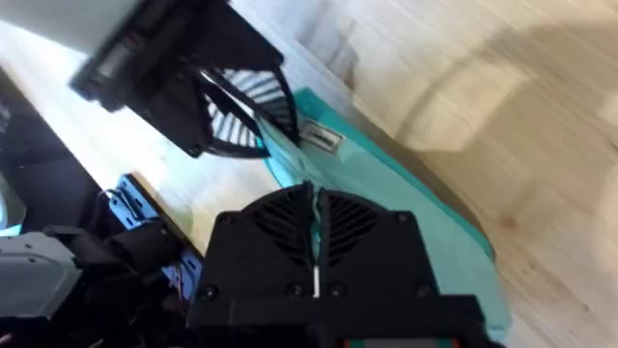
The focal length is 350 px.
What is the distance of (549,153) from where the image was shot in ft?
0.828

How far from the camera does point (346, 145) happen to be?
0.841 feet

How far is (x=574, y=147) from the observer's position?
0.804 feet

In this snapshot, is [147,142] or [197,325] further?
[147,142]

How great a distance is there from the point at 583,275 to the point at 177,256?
1.383ft

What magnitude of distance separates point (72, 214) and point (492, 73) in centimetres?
62.0

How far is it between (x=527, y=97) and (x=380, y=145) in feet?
0.374

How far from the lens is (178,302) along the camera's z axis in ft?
1.523

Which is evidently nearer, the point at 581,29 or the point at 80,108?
the point at 581,29

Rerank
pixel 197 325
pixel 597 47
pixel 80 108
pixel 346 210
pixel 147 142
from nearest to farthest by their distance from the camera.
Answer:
pixel 197 325 < pixel 346 210 < pixel 597 47 < pixel 147 142 < pixel 80 108

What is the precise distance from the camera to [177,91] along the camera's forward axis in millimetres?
205

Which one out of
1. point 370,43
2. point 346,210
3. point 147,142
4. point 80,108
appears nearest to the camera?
point 346,210

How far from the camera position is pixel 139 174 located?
47.0 centimetres

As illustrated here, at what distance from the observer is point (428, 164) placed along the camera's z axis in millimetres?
294

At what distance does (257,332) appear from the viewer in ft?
0.329

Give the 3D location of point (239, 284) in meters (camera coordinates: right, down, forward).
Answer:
(-0.025, 0.039, 0.118)

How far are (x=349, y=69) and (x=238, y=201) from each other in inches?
7.68

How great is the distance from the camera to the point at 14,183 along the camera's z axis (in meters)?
0.585

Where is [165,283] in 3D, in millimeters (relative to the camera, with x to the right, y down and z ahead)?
(-192, 150, 460)

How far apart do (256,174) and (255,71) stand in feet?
0.606

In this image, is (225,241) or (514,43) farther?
(514,43)

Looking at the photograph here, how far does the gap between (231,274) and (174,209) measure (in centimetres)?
36.5

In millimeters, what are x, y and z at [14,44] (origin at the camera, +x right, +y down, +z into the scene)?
(-445, -185, 527)
